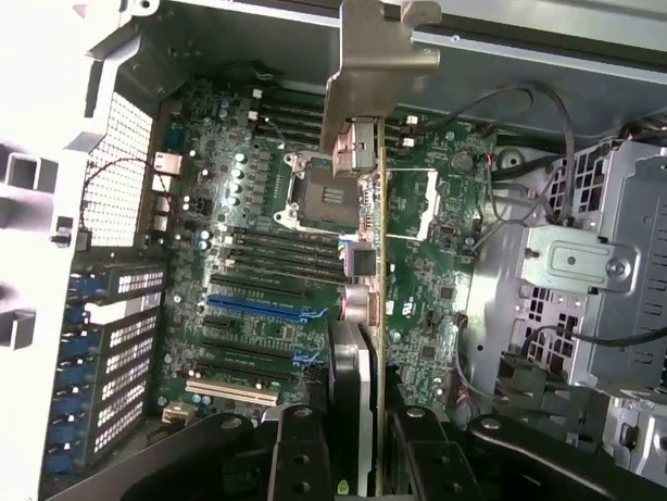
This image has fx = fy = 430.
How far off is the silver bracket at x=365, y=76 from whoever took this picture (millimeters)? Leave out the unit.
111
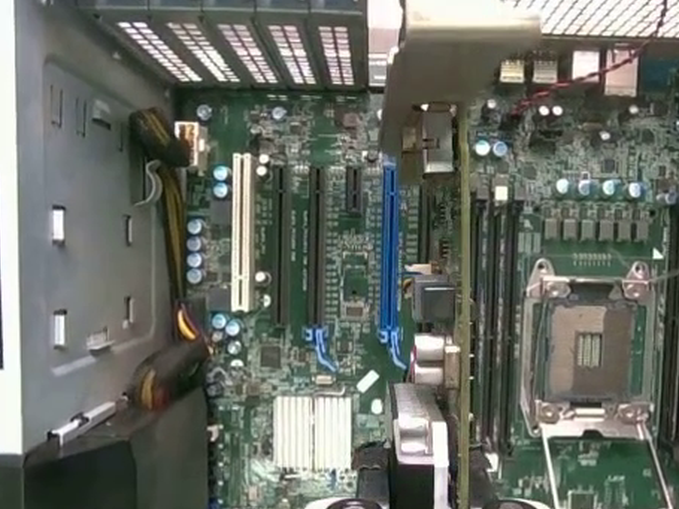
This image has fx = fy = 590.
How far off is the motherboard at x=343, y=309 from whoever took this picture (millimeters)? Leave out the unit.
335
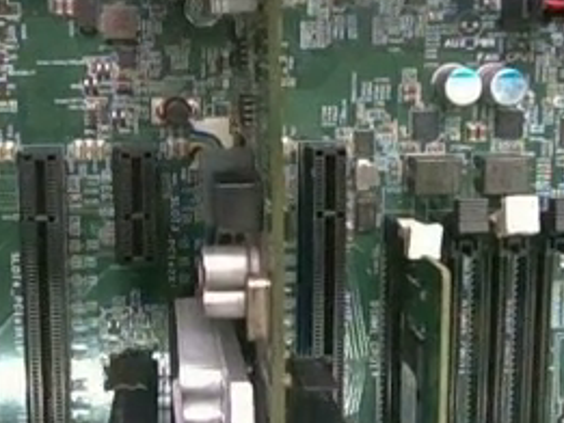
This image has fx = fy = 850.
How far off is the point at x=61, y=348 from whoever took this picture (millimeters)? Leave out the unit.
192
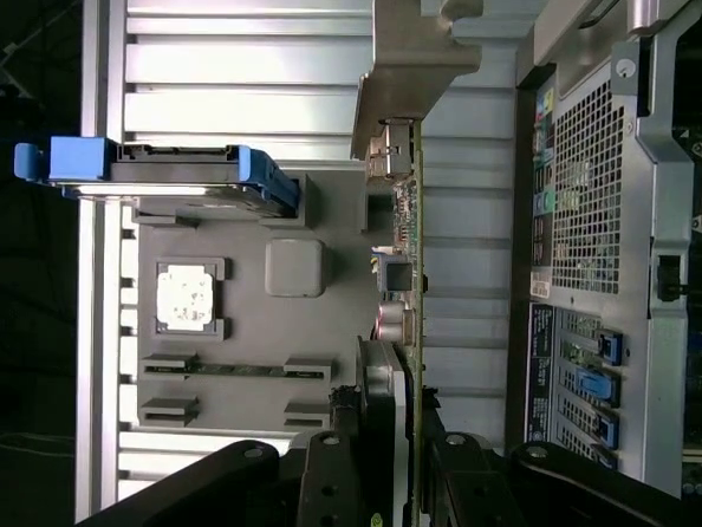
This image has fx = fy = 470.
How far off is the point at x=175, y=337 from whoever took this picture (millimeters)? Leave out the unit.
363
